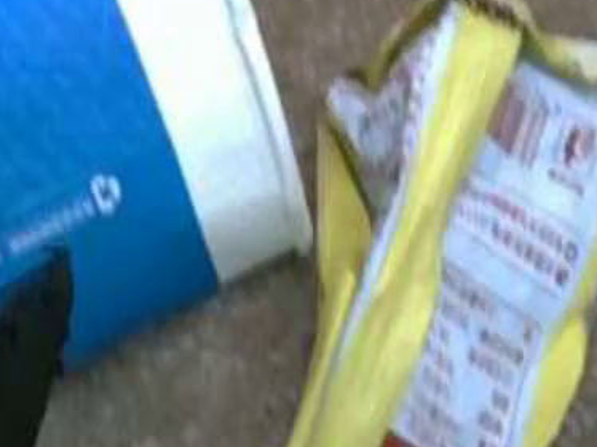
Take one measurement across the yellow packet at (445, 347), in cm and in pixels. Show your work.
Physical size ≈ 5.2 cm
Edge pixels: (319, 314), (579, 382)
Size in the image = √((579 − 319)² + (382 − 314)²) = 269 px
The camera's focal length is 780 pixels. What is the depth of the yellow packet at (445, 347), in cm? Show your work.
Distance = focal length × physical size ÷ size in the image = 780 × 5.2 ÷ 269 = 15.1 cm
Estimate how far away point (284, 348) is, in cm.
17.8
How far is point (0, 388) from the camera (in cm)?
10.7
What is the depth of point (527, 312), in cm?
14.7
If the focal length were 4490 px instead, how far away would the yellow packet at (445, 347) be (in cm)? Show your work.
Distance = focal length × physical size ÷ size in the image = 4490 × 5.2 ÷ 269 = 86.8 cm
